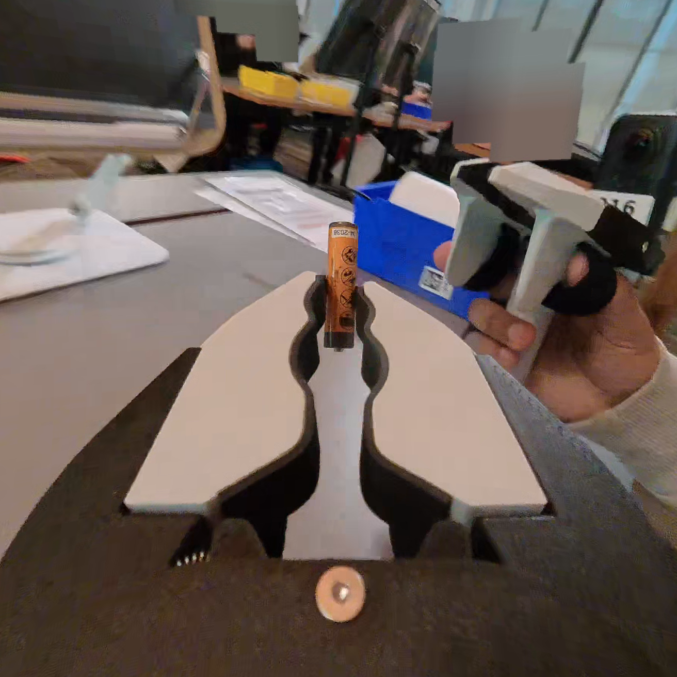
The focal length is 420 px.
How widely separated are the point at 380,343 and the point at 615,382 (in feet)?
0.681

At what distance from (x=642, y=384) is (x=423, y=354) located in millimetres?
210

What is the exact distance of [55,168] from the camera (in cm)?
257.9

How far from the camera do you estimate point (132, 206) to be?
562 millimetres

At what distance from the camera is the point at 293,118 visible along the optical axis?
2.521 m

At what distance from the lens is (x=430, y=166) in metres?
3.813

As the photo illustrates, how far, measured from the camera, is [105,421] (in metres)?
0.273

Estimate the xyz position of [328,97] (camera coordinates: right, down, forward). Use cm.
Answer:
(-6.6, -164.5, 271.0)

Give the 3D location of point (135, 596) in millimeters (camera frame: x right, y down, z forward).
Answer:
(-24, 31, 53)

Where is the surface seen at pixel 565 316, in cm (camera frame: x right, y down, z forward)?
(13.9, -1.5, 24.9)

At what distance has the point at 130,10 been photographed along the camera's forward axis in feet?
1.100

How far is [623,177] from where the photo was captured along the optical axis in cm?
25.0

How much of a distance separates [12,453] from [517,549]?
10.92 inches

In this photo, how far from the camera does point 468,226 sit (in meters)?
0.213

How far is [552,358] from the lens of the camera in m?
0.259
